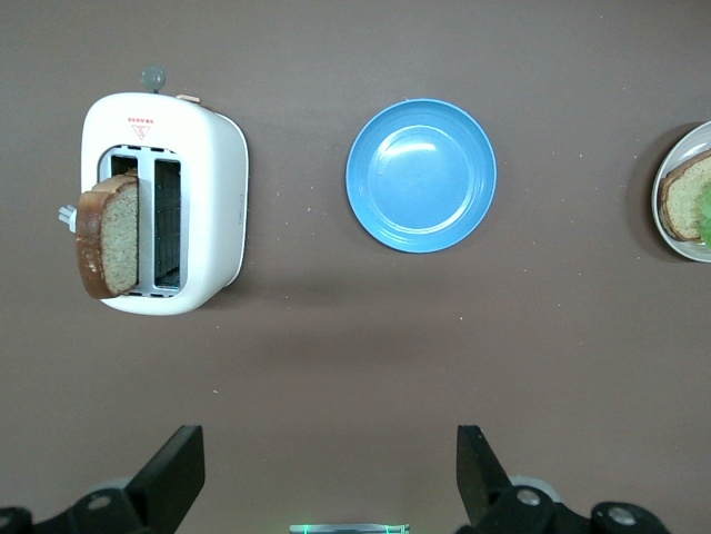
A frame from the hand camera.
From where the picture was taken, the spot at 531,58 is about 22.2in away.
The spot at 402,280 lies at a distance from the spot at 150,43 of about 17.8in.
Between the spot at 402,280 and the spot at 189,168, the one that comes first in depth is the spot at 189,168.
When the spot at 150,43 and the spot at 553,294 are compared by camera distance, the farther is the spot at 553,294.
The scene depth at the spot at 346,248 is 23.9in.
